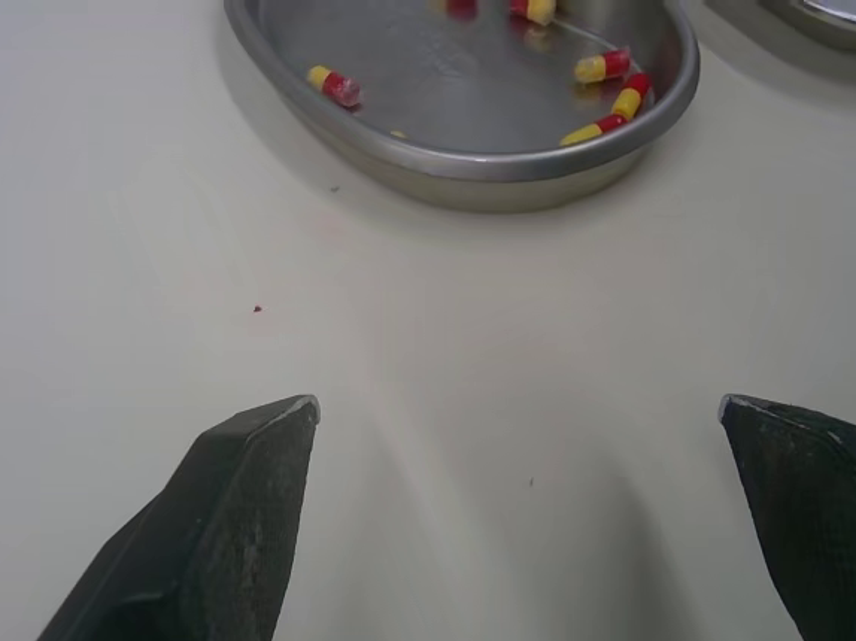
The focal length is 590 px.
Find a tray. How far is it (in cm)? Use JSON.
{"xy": [477, 88], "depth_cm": 19.0}
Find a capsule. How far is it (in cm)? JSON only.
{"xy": [331, 81], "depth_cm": 18.4}
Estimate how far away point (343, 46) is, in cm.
19.9
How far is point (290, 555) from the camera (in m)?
0.087
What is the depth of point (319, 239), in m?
0.161
